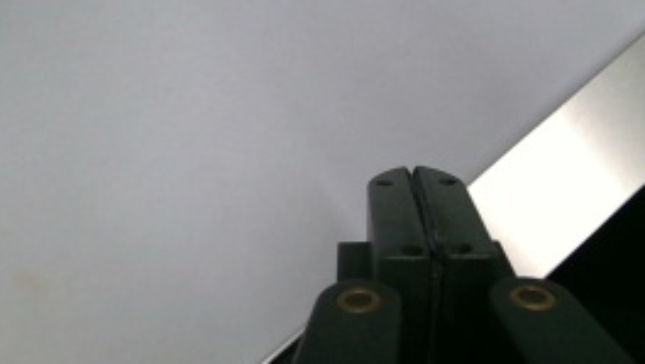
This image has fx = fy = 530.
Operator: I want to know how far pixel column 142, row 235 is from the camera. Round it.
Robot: 6 inches
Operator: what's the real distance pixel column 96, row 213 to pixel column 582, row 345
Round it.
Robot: 5 inches
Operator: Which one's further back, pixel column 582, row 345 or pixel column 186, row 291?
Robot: Pixel column 186, row 291
